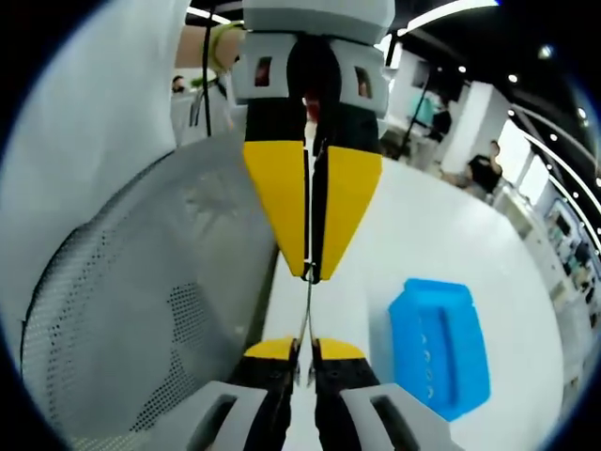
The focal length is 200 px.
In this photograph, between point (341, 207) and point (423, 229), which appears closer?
point (341, 207)

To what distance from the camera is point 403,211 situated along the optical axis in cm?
40.6

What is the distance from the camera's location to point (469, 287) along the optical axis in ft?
0.92

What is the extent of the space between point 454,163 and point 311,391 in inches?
157.75

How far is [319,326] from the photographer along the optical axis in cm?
20.5

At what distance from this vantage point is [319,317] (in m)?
0.21

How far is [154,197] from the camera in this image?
13.1 cm

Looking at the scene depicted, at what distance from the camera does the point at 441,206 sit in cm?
48.5

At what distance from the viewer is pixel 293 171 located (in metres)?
0.07

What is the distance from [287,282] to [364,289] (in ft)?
0.33

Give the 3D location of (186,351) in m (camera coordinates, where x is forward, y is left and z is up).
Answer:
(0.147, 0.113, -0.109)

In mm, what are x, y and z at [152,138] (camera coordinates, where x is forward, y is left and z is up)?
(110, 120, 81)

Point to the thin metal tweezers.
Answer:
(309,320)

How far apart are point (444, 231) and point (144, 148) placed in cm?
54.6

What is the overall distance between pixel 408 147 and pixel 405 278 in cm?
218.5

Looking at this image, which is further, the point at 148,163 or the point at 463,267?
the point at 463,267

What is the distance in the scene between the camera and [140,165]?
108mm

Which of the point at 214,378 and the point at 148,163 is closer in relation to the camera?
the point at 148,163
